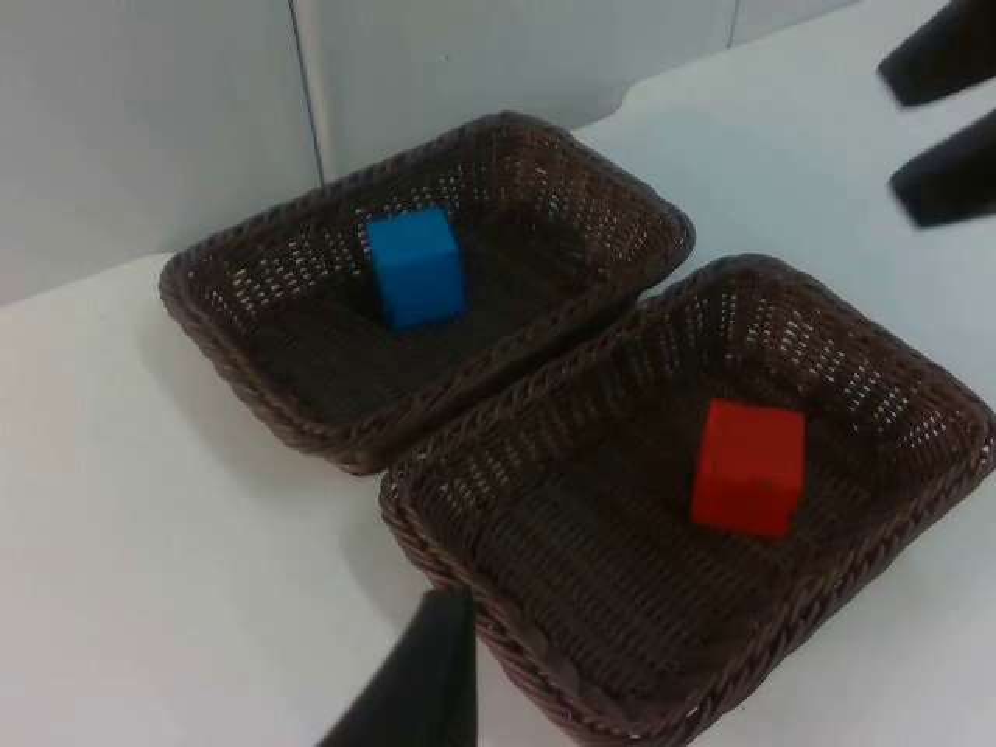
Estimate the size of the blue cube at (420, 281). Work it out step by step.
Real span ≈ 6.9 cm
Edge pixels: (404, 214), (430, 321)
Span in the image = √((430 − 404)² + (321 − 214)²) = 110 px
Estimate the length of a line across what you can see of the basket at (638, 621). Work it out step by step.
Real span ≈ 19.2 cm
Edge pixels: (581, 345), (819, 625)
Span in the image = √((819 − 581)² + (625 − 345)²) = 367 px
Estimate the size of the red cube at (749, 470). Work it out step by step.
Real span ≈ 6.8 cm
Edge pixels: (740, 533), (760, 407)
Span in the image = √((760 − 740)² + (533 − 407)²) = 128 px
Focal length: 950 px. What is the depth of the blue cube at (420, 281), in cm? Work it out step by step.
Depth = focal length × real span ÷ span in the image = 950 × 6.9 ÷ 110 = 59.6 cm
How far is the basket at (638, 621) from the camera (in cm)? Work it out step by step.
Depth = focal length × real span ÷ span in the image = 950 × 19.2 ÷ 367 = 49.7 cm
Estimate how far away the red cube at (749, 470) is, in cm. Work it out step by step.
Depth = focal length × real span ÷ span in the image = 950 × 6.8 ÷ 128 = 50.5 cm
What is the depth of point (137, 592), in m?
0.504
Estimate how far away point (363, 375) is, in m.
0.578
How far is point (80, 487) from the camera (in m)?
0.547
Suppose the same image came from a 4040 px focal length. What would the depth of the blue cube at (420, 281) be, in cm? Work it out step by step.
Depth = focal length × real span ÷ span in the image = 4040 × 6.9 ÷ 110 = 253.4 cm
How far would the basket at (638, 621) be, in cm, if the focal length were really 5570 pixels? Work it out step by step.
Depth = focal length × real span ÷ span in the image = 5570 × 19.2 ÷ 367 = 291.4 cm
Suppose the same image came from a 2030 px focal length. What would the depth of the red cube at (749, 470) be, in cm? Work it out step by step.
Depth = focal length × real span ÷ span in the image = 2030 × 6.8 ÷ 128 = 107.8 cm
